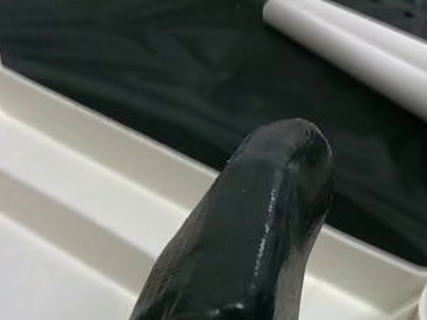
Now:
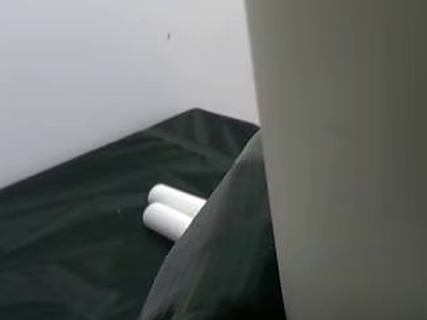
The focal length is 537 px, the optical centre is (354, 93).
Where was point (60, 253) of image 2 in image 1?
[175, 29]
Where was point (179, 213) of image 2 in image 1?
[303, 11]
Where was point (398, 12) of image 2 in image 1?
out of view
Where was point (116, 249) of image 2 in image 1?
[234, 35]
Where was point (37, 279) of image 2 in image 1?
[152, 47]
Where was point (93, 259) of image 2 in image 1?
[209, 40]
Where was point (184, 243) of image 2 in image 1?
on the gripper
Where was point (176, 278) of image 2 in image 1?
on the gripper
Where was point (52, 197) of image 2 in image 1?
out of view
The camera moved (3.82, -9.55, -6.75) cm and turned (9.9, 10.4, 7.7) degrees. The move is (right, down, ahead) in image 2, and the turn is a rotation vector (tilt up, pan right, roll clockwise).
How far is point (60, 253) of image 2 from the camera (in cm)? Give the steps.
Same point in image 1: (175, 29)
Lens distortion: too large to triangulate
Depth ≈ 46.6 cm
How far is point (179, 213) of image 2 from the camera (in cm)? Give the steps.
Same point in image 1: (303, 11)
Lens distortion: small
Without the rotation = (303, 11) rotated by (-9.9, -10.4, -7.7) degrees = (198, 118)
Shift in y = 118 − 213 = -95 px
Pixels from centre = 118 − 93 = 25 px
Depth = (focal length × move down − pixels from centre × move ahead) / shift = (537 × (-9.55) − 25 × (-6.75)) / (-95) = (-5128.35 − (-168.75)) / (-95) = -4959.6 / (-95) = 52.2 cm
